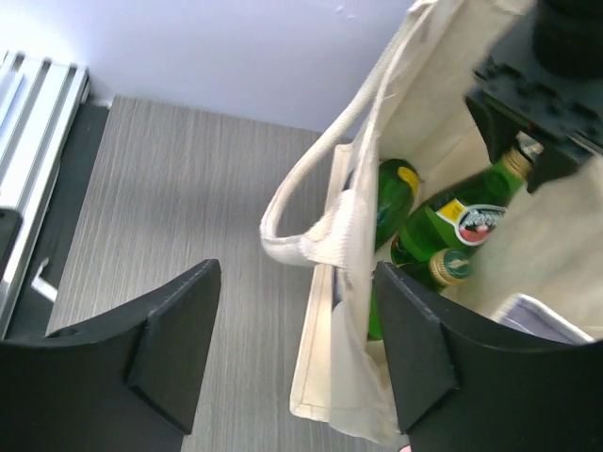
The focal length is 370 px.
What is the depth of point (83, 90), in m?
0.480
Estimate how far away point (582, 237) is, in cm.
26.6
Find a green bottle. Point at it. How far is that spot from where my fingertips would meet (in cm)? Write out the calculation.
Where the fingertips would meet: at (296, 270), depth ≈ 14.9 cm
Green bottle: at (457, 218), depth ≈ 28.7 cm
Ahead = object depth - fingertip depth = 28.7 - 14.9 = 13.8 cm
Right of the fingertips ≈ 12.4 cm
Down from the fingertips ≈ -2.3 cm
Total distance = √(ahead² + right² + down²) = √(13.8² + 12.4² + (-2.3)²) = 18.7 cm
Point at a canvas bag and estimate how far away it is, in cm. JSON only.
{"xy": [543, 251], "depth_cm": 29.6}
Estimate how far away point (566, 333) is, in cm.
15.7
